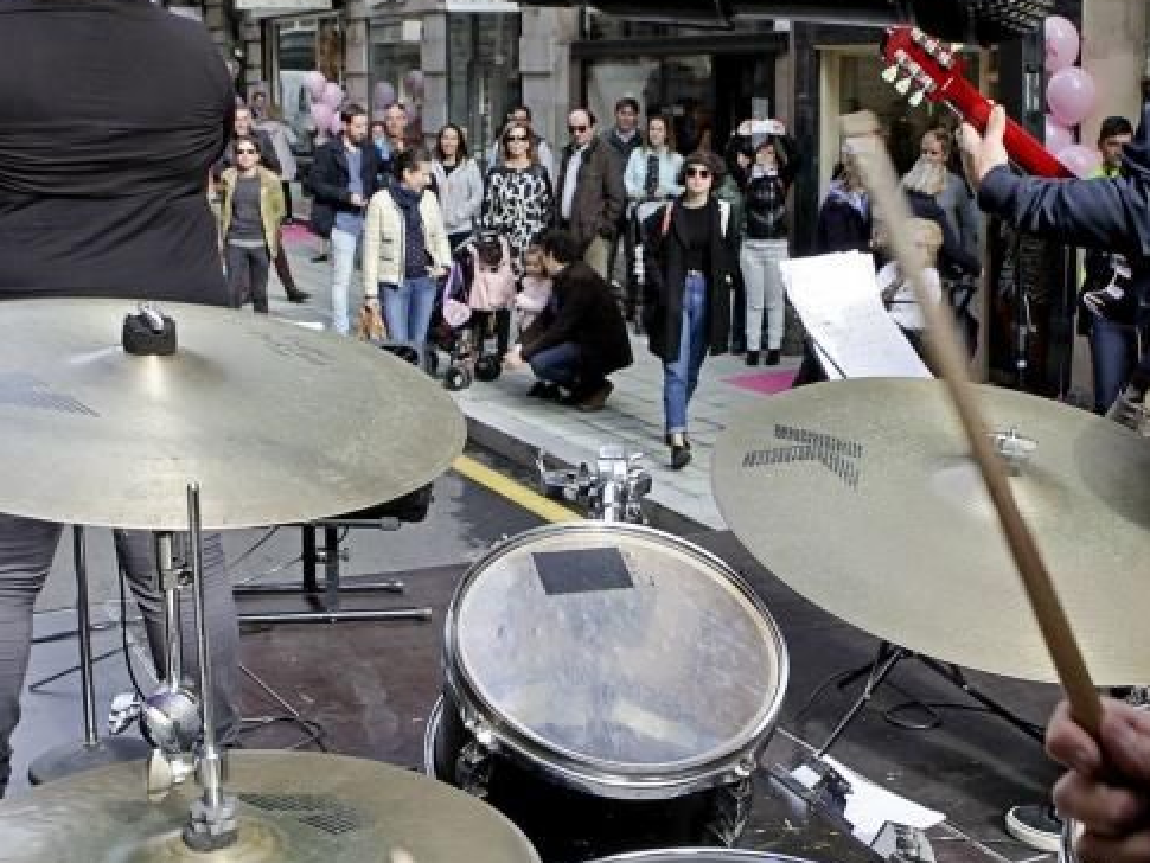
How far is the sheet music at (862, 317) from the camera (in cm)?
360.0
